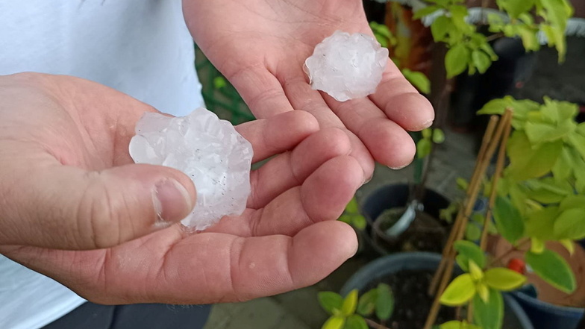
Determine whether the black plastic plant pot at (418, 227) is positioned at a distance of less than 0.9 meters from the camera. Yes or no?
no
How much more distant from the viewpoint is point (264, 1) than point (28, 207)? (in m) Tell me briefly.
0.393 meters farther.
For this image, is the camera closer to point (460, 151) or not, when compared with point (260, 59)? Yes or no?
no
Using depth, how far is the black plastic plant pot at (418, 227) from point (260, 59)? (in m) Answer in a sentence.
It comes to 0.548 meters.
